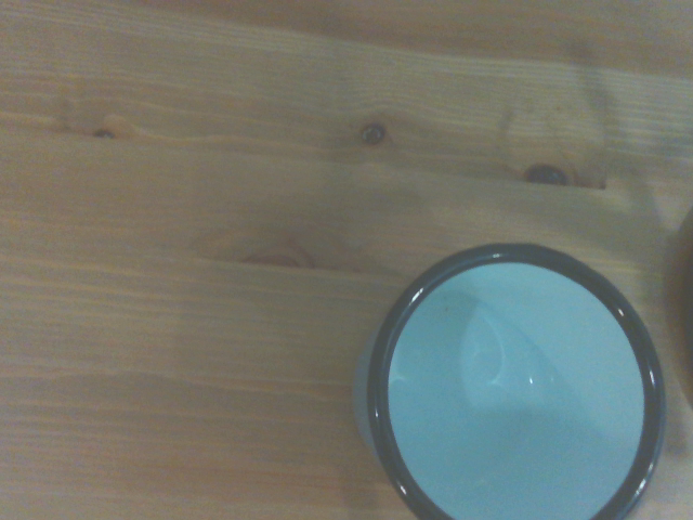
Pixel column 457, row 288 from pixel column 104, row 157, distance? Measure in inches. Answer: Roughly 6.1 inches.
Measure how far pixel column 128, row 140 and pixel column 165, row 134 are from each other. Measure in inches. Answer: About 0.6 inches apart.
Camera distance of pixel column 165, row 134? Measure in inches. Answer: I'd estimate 10.9 inches.
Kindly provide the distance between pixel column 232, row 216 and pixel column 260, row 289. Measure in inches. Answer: I'd say 1.3 inches.
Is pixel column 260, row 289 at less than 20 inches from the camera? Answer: Yes
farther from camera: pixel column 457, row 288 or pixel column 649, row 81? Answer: Pixel column 649, row 81 is the farther one.
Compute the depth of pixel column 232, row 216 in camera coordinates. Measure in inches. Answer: It's about 10.8 inches away.
